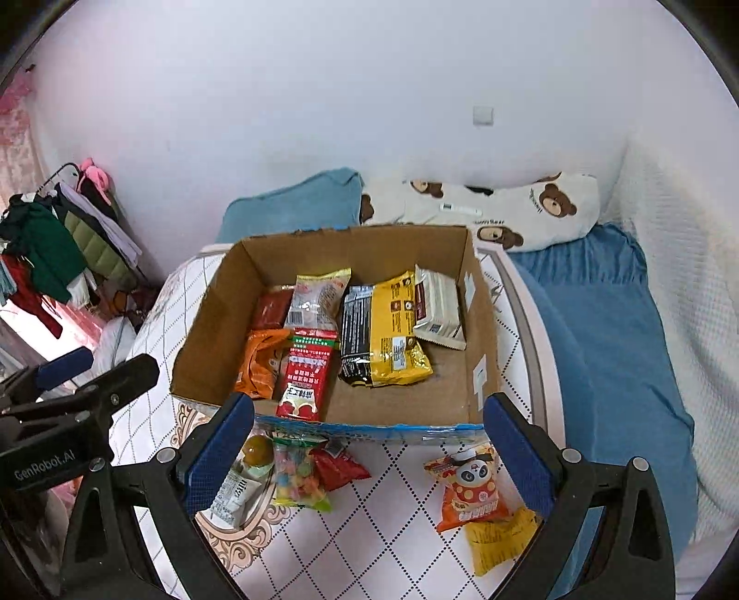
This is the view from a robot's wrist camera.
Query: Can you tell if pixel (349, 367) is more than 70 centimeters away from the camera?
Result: nope
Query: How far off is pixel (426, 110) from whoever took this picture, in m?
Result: 0.856 meters or so.
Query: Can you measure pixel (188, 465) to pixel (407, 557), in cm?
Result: It's about 29.2 centimeters.
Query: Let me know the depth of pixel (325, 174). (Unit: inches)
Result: 43.6 inches or so.
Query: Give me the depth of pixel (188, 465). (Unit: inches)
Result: The camera is 2.4 inches from pixel (188, 465).
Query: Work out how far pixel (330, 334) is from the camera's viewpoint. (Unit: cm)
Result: I'd say 36.1 centimeters.
